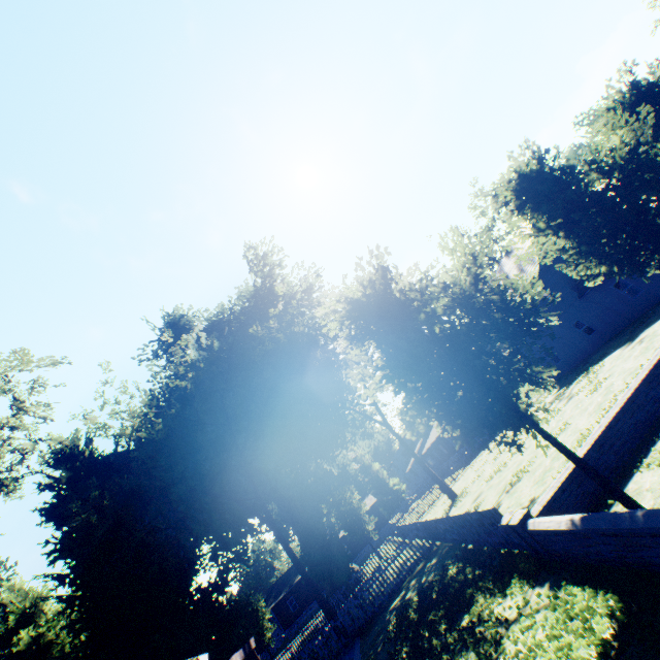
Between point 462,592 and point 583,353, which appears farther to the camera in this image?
point 583,353

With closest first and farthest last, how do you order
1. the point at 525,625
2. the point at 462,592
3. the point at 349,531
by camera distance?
the point at 525,625, the point at 462,592, the point at 349,531

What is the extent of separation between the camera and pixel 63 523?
24875 millimetres

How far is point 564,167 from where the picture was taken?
10219mm

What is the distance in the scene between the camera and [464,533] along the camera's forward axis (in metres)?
12.3

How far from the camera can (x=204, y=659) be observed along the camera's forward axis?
4.84 metres

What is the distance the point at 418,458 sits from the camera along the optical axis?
26000mm

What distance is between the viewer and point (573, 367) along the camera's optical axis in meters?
28.8

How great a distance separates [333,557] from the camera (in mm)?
21375

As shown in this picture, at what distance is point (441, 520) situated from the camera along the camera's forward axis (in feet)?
45.9

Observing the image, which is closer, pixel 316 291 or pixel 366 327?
pixel 366 327

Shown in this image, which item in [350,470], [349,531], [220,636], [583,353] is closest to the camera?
[220,636]

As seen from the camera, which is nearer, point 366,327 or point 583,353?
point 366,327

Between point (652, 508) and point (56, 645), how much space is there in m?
57.2

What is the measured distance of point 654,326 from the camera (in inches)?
657

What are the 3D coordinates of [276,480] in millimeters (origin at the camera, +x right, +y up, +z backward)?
(-5874, -16596, -36500)

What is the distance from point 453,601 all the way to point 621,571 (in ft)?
20.2

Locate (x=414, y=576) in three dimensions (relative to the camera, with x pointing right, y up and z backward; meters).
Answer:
(4.12, -12.12, -16.19)

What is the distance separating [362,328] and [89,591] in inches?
1108

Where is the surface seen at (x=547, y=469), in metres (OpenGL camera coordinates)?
(8.25, -5.31, -12.54)

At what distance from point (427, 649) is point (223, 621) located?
21.8 meters

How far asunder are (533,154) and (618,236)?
3.58 m

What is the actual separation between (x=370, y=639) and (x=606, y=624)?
12764mm
